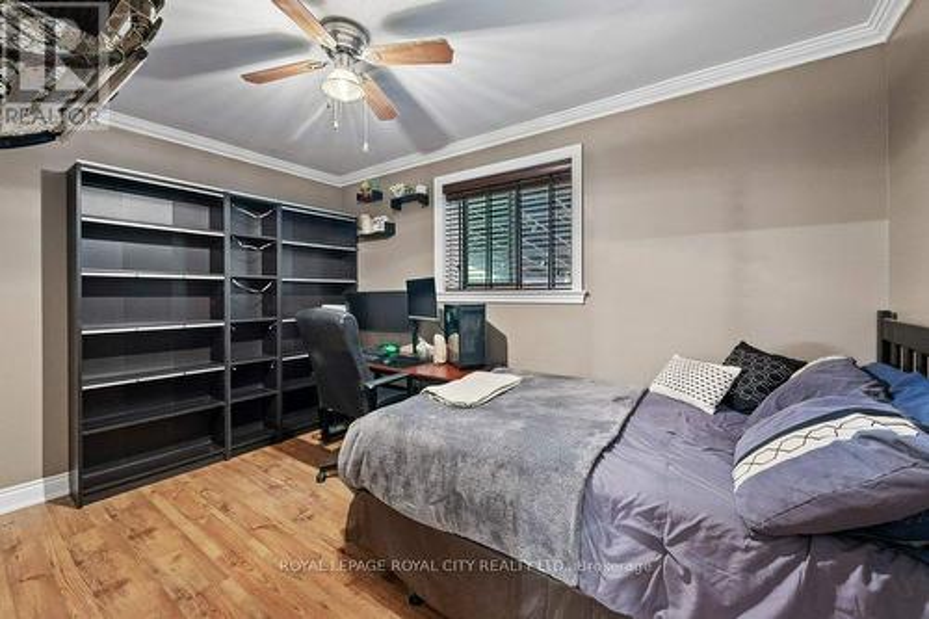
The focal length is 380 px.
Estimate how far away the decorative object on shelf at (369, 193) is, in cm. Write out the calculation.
Edges: (356, 192), (383, 192)
Physical size ≈ 27.0 cm
Size in the image = 383 - 356 = 27 px
Distance from the camera = focal length * physical size / size in the image = 380 * 27.0 / 27 = 380.0 cm
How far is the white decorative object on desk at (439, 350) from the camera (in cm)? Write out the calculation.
Edges: (440, 333), (440, 364)
Physical size ≈ 25.3 cm
Size in the image = 364 - 333 = 31 px
Distance from the camera = focal length * physical size / size in the image = 380 * 25.3 / 31 = 310.1 cm
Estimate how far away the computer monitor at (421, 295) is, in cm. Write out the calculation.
Edges: (421, 277), (421, 319)
Physical size ≈ 35.8 cm
Size in the image = 319 - 277 = 42 px
Distance from the camera = focal length * physical size / size in the image = 380 * 35.8 / 42 = 323.9 cm
